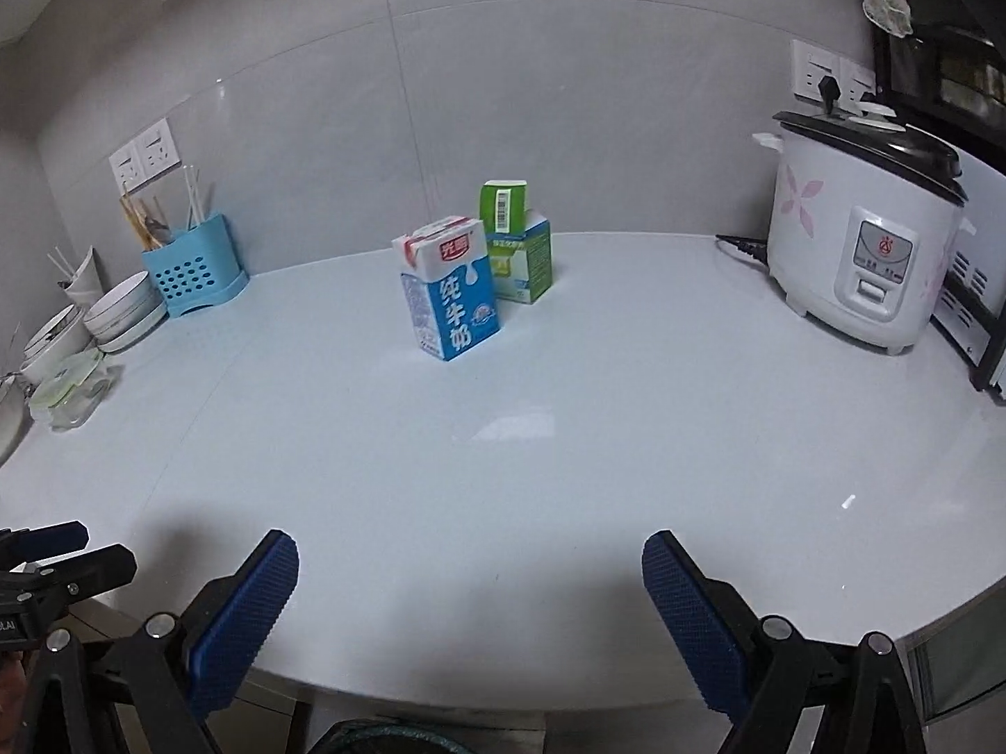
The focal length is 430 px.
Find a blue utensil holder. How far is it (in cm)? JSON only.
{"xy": [194, 266], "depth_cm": 52.3}
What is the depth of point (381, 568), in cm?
23.3
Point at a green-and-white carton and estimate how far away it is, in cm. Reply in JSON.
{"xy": [520, 248], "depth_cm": 37.1}
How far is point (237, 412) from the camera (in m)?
0.359
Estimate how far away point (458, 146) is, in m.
0.462
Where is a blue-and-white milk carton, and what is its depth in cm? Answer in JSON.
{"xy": [451, 287], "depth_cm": 32.8}
